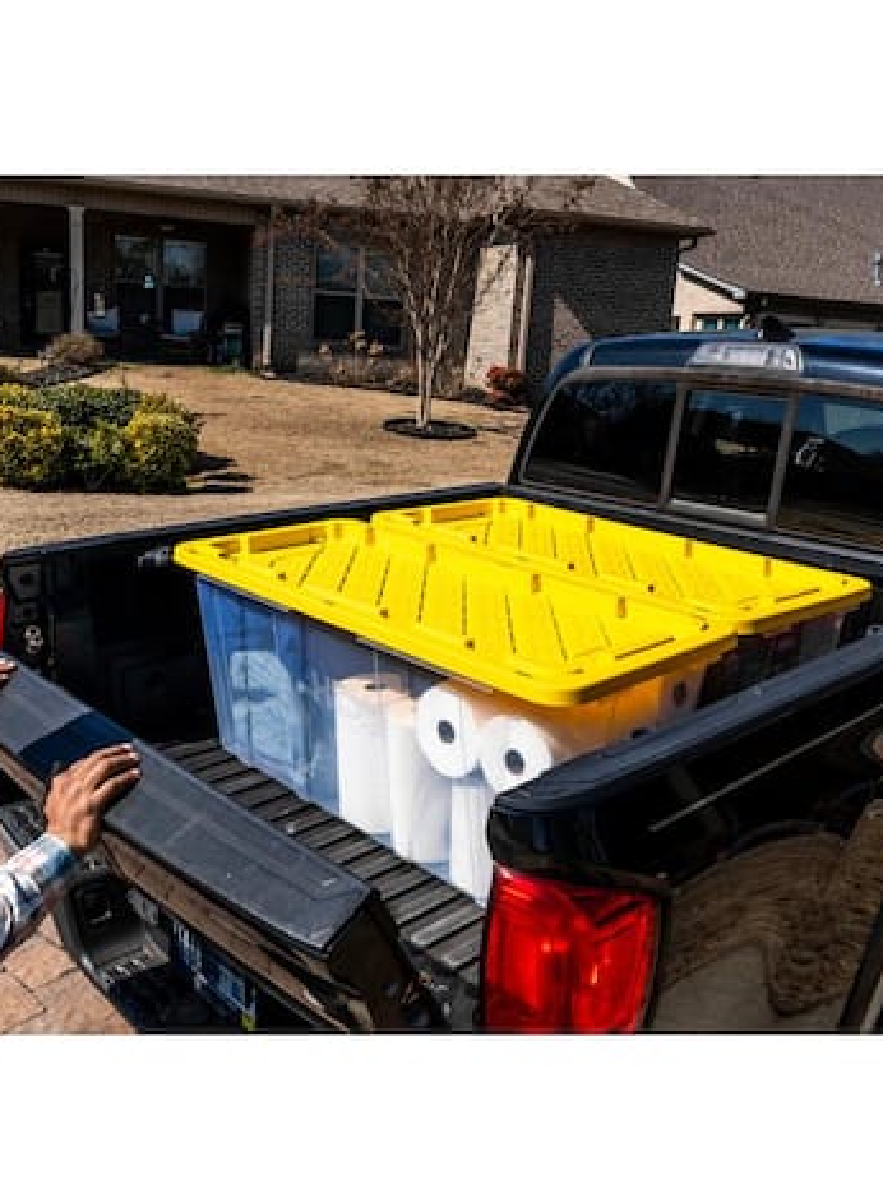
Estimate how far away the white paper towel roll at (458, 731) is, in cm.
231.2
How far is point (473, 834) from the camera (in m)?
2.352
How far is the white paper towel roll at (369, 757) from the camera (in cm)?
256.8
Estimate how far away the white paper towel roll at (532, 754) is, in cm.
216.8
